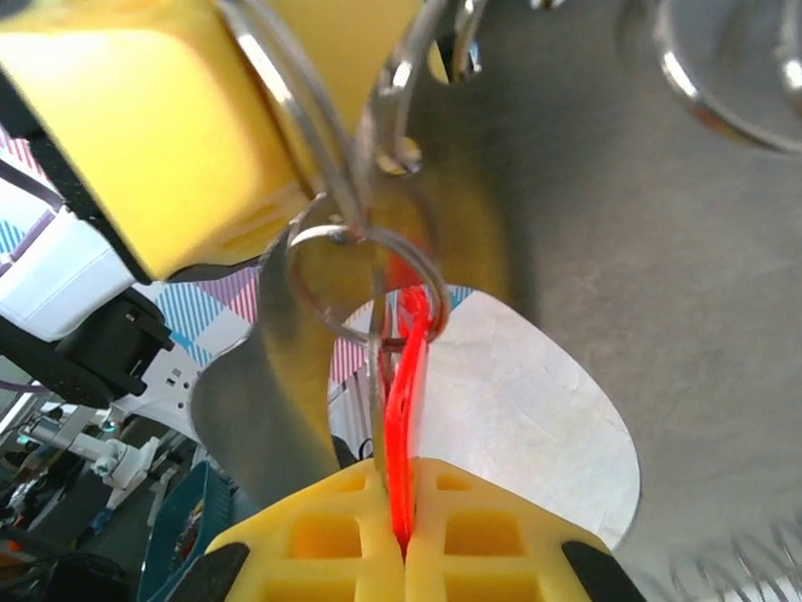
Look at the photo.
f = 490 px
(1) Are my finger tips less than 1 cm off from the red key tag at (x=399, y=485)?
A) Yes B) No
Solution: B)
